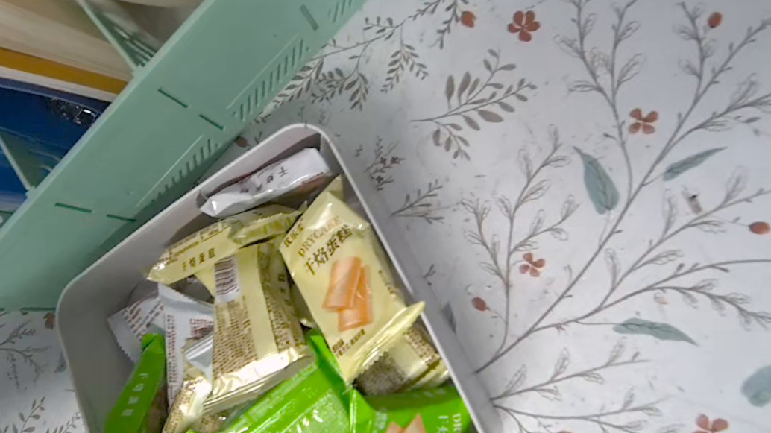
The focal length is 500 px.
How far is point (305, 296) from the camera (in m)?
0.25
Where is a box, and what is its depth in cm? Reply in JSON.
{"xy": [112, 282], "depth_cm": 29.7}
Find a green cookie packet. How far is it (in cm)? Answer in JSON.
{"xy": [411, 431], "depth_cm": 22.8}
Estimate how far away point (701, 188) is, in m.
0.25
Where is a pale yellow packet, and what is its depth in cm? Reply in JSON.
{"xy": [336, 260], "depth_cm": 24.5}
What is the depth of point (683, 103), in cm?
25.5
